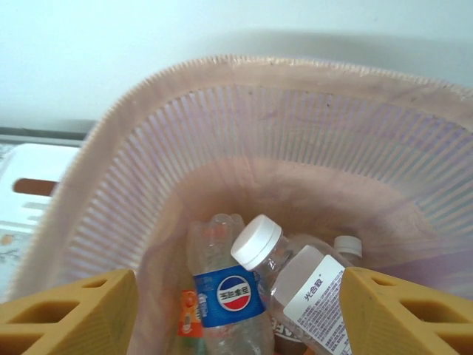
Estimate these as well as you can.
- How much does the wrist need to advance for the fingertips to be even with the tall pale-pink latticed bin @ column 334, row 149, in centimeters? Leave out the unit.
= 14.5
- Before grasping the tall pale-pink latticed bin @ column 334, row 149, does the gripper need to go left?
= No.
